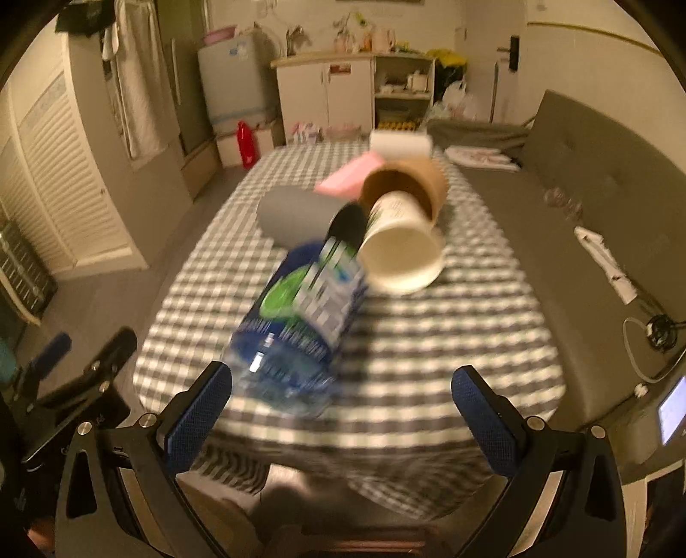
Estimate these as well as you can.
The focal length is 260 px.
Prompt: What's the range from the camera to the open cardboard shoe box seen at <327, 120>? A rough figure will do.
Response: No open cardboard shoe box in view, so I can't say.

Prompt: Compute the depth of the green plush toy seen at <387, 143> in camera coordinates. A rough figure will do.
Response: I'd need a view that shows the green plush toy, and this one doesn't.

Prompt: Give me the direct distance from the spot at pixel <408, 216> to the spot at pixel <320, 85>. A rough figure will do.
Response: approximately 1.98 m

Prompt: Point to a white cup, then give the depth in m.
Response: <401, 251>, 0.22 m

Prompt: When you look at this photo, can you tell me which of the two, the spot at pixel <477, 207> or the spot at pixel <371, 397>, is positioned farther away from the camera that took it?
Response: the spot at pixel <477, 207>

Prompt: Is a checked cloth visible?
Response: yes

